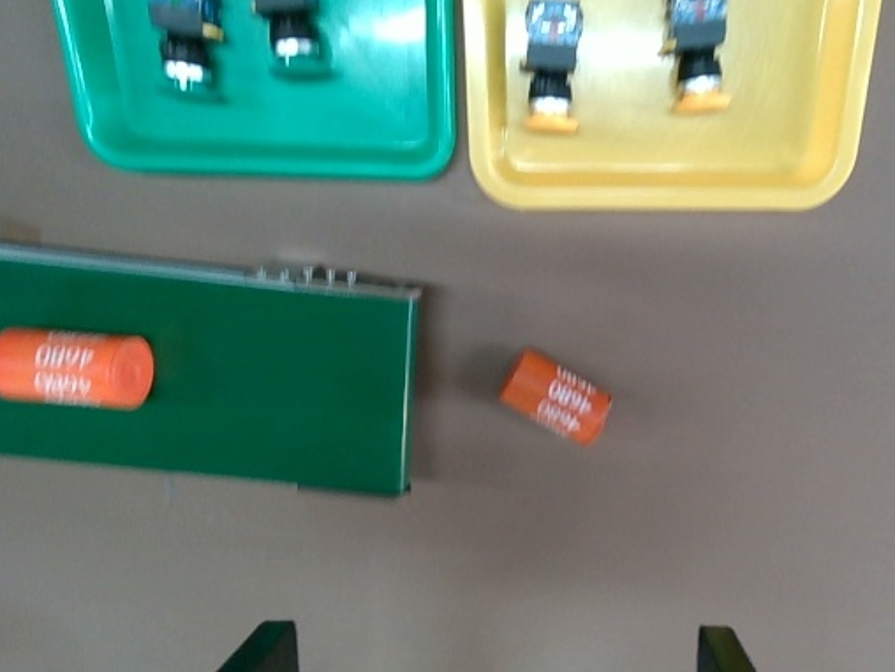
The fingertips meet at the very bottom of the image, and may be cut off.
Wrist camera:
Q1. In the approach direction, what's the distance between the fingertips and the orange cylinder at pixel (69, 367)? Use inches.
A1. 11.1 in or so.

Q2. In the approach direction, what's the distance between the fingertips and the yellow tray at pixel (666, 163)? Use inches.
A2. 13.8 in or so.

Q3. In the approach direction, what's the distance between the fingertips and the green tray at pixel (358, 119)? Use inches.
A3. 13.5 in or so.

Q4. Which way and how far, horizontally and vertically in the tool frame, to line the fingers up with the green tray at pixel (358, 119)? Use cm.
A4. To center the green tray at pixel (358, 119) on the tool axis, the gripper moves 12.0 cm to the left and 21.5 cm up.

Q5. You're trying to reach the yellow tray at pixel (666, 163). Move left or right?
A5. Looks like right.

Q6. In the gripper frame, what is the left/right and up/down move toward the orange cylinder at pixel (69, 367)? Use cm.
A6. It's 29.6 cm to the left and 4.5 cm up.

